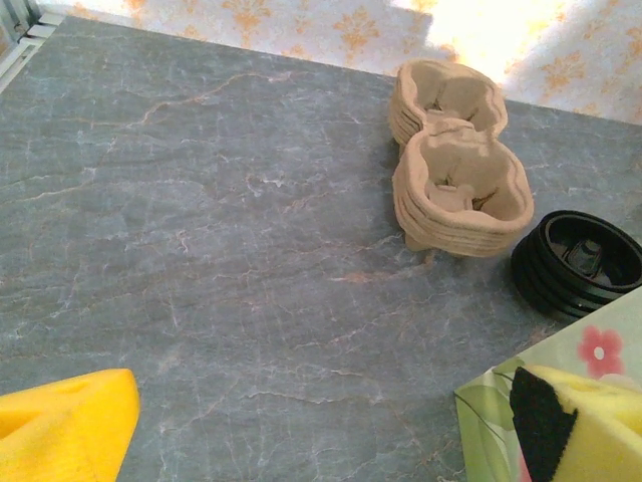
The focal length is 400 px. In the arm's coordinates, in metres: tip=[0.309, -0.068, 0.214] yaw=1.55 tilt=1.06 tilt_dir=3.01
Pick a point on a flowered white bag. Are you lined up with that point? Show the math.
Flowered white bag: pixel (598, 348)
Going straight down, the gripper lands at: (264, 466)
Error right in the picture ≈ 0.136 m
Error up in the picture ≈ 0.036 m
Picture right, in the arm's axes = (cos(yaw), sin(yaw)) = (cos(1.55), sin(1.55)) = (0.021, 1.000)
Picture up, in the arm's axes = (-sin(yaw), cos(yaw)) = (-1.000, 0.021)
Move = error right * picture right + error up * picture up = 0.136 * (0.021, 1.000) + 0.036 * (-1.000, 0.021) = (-0.033, 0.137) m
New position = tip + move = (0.309, -0.068) + (-0.033, 0.137) = (0.276, 0.069) m
Length of the move = sqrt((-0.033)^2 + 0.137^2) = 0.141 m
Lined up (within 0.02 m)? 0.141 >= 0.02, so no
